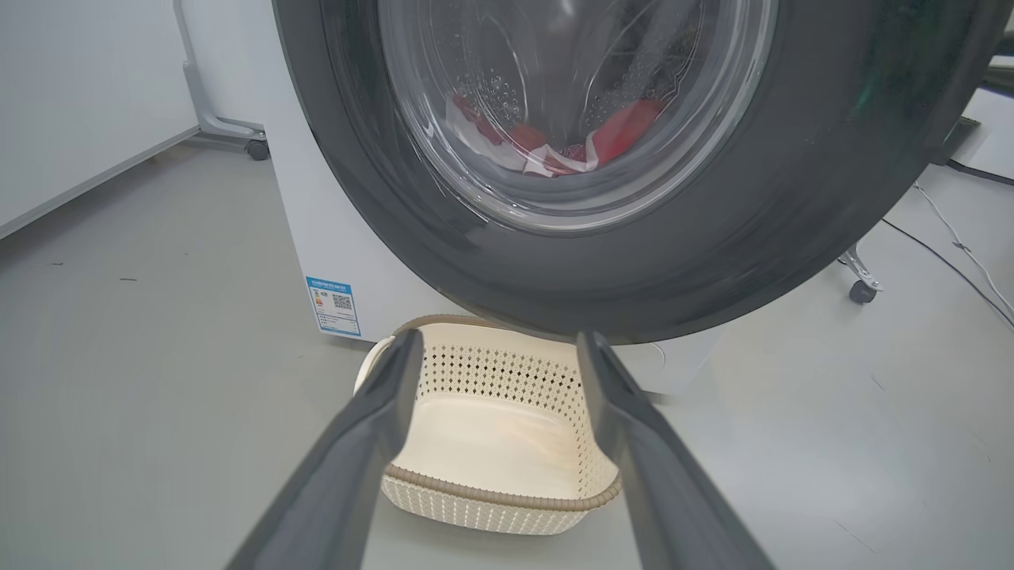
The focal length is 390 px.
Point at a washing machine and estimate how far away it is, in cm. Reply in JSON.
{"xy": [568, 165], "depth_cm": 42.7}
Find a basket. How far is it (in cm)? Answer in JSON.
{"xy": [501, 469], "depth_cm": 50.3}
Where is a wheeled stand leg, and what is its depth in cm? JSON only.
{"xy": [864, 290], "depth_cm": 94.6}
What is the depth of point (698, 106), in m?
0.343
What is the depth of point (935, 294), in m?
1.073
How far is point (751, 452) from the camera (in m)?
0.578
